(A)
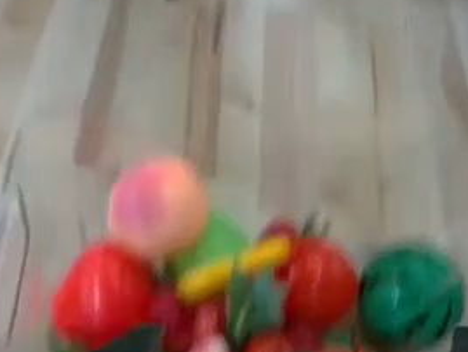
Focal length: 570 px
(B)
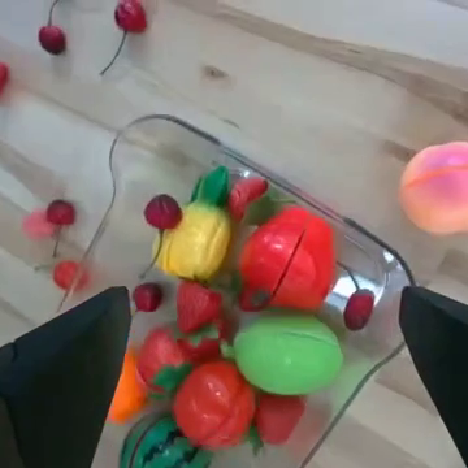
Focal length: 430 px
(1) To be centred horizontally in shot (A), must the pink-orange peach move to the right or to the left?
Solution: right
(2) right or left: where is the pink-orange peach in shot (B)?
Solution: right
